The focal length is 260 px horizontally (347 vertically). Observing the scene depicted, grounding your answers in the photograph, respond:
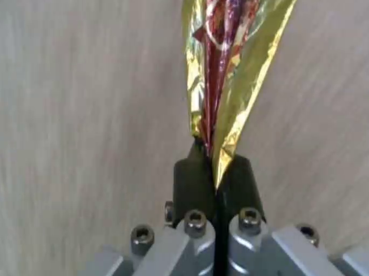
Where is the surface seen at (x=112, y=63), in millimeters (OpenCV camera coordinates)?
(-49, -38, 182)

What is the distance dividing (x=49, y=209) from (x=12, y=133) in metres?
0.046

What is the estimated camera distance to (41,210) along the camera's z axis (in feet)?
0.535

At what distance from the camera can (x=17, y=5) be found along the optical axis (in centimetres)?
19.0

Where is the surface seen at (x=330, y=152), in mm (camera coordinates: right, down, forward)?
(95, 7, 173)

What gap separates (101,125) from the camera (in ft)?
0.571

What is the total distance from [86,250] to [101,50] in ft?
0.329

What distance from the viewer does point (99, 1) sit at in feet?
0.627

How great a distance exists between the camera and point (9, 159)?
0.554 feet

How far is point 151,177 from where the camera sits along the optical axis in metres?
0.168

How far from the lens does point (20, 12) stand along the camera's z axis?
18.9 cm

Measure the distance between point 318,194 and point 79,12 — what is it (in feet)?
0.613

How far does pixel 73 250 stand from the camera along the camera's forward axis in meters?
0.159

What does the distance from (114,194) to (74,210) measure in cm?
2.6

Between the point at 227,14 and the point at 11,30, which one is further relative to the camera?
the point at 11,30

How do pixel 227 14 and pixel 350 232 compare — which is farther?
pixel 350 232

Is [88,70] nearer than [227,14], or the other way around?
[227,14]
